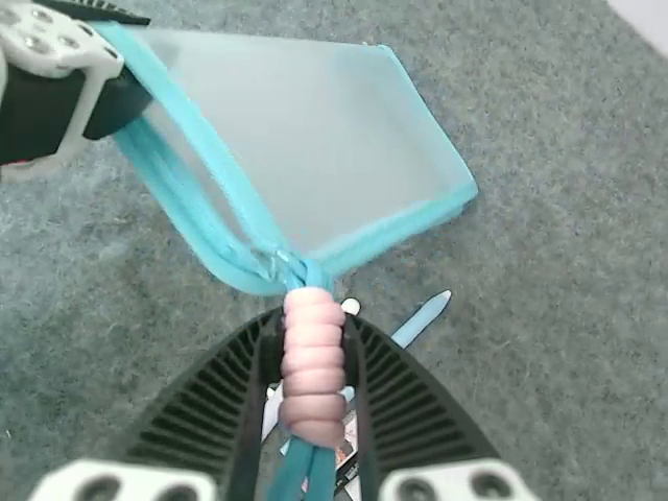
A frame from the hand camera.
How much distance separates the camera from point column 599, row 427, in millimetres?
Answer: Approx. 315 mm
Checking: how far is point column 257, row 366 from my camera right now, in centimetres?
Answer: Approx. 10.9 cm
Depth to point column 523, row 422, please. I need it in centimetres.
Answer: Approx. 30.9 cm
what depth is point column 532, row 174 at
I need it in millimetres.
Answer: Approx. 346 mm
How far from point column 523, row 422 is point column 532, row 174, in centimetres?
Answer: Approx. 17.2 cm
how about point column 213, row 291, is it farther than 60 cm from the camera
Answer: No
